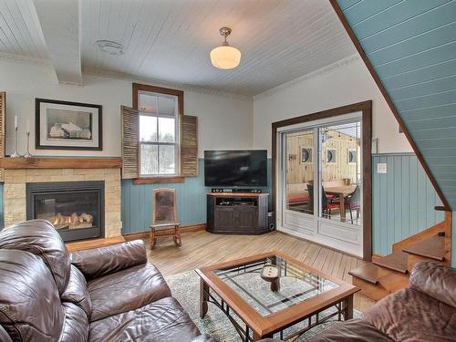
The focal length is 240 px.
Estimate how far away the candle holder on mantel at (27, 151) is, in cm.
325.6
